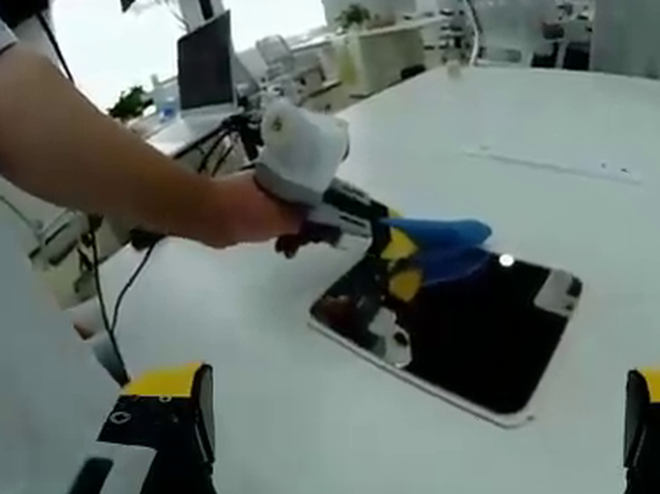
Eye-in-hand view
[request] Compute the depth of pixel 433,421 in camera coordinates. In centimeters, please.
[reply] around 24.4 centimeters
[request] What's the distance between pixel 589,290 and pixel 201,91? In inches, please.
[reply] around 38.1 inches
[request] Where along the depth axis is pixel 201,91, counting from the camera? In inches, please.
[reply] around 35.0 inches
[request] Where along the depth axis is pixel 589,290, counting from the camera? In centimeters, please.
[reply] around 27.4 centimeters
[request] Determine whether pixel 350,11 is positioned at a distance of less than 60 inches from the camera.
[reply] nope
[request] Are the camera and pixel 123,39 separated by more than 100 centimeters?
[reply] yep
